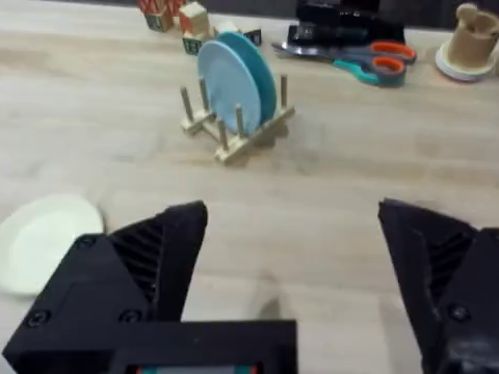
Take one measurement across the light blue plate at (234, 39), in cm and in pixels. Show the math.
Real size ~ 9.6 cm
Edge pixels: (231, 32), (274, 109)
Apparent size = sqrt((274 - 231)**2 + (109 - 32)**2) = 88 px
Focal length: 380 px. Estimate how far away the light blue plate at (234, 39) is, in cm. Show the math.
Depth = focal length * real size / apparent size = 380 * 9.6 / 88 = 41.5 cm
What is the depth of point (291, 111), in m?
0.51
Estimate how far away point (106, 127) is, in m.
0.50
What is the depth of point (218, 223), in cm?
42.4
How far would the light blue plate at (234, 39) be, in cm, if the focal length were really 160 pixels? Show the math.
Depth = focal length * real size / apparent size = 160 * 9.6 / 88 = 17.5 cm
